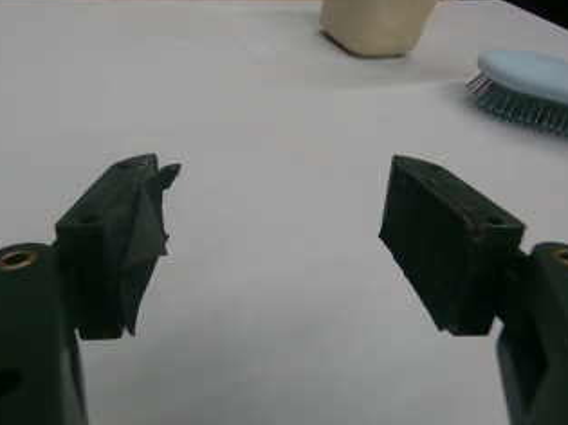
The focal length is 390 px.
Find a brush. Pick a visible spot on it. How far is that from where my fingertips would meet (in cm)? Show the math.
Where the fingertips would meet: pixel (271, 192), depth: about 10.8 cm
Brush: pixel (541, 90), depth: about 28.0 cm
Forward = object depth - fingertip depth = 28.0 - 10.8 = 17.2 cm
Right of the fingertips: about 20.2 cm
Down from the fingertips: about -8.1 cm
Straight-line distance = sqrt(forward^2 + right^2 + down^2) = sqrt(17.2^2 + 20.2^2 + (-8.1)^2) = 27.7 cm
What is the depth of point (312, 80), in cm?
31.6
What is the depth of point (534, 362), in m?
0.07
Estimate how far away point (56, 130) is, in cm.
21.7
